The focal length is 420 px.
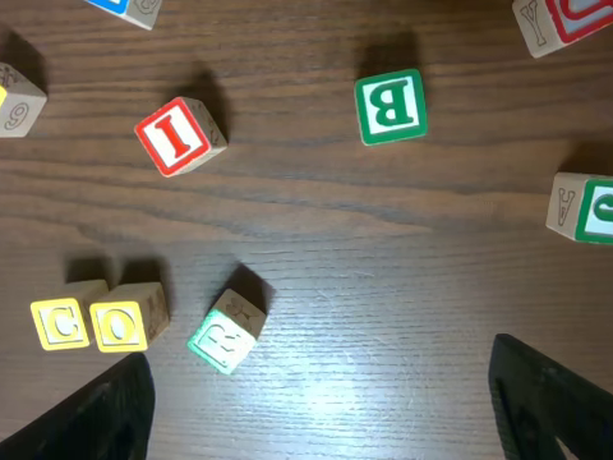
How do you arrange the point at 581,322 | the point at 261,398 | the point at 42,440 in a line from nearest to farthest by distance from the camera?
the point at 42,440 → the point at 581,322 → the point at 261,398

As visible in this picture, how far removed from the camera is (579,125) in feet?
0.692

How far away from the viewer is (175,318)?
0.259 meters

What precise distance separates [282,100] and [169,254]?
0.371 feet

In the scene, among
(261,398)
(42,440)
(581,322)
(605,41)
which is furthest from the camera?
(261,398)

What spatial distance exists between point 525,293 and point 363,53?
160 mm

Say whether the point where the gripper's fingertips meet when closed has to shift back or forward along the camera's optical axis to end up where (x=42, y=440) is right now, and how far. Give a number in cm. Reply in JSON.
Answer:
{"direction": "back", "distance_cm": 3.4}

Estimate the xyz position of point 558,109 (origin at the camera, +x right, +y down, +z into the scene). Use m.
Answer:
(0.130, -0.062, 0.210)

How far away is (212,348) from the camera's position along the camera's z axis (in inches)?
8.92

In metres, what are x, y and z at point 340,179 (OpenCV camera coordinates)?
(0.019, -0.028, 0.229)

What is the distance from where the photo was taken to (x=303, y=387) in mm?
261

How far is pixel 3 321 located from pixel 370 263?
0.243 meters

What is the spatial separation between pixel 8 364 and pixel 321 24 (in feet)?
0.969

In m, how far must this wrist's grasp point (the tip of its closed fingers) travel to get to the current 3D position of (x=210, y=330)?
0.141

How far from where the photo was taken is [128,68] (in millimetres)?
227

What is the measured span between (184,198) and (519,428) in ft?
0.666

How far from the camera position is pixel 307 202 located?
0.768 feet

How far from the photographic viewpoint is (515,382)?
8.3 centimetres

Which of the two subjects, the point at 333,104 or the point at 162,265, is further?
the point at 162,265

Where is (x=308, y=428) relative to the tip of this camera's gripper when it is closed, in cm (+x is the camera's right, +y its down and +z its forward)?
(0.1, 9.4, 17.3)

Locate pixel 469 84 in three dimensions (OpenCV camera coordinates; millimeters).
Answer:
(84, -75, 212)

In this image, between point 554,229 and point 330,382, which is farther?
point 330,382

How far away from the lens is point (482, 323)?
240 millimetres

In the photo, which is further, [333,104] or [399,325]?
[399,325]

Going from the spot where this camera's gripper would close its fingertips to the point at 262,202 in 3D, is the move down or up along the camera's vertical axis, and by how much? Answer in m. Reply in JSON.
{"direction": "up", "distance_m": 0.050}

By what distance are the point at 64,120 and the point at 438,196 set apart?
217 millimetres

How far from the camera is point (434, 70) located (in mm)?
212
